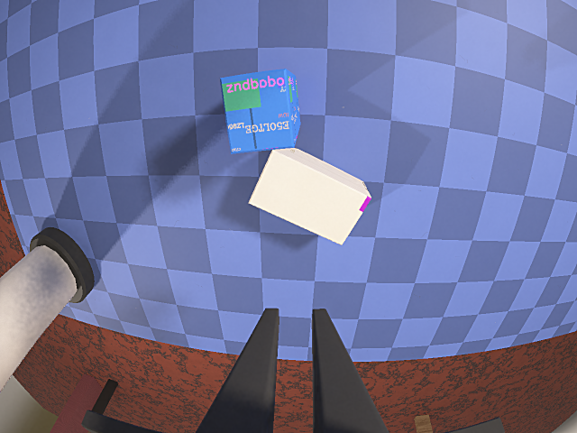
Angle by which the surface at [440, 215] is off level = 0 deg
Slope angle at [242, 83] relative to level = 0 deg
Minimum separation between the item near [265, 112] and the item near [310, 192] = 0.9 cm
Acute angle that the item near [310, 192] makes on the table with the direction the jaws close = 25 deg
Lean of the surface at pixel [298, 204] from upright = 90 deg
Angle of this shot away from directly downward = 26 deg
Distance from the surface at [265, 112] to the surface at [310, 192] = 6.9 cm
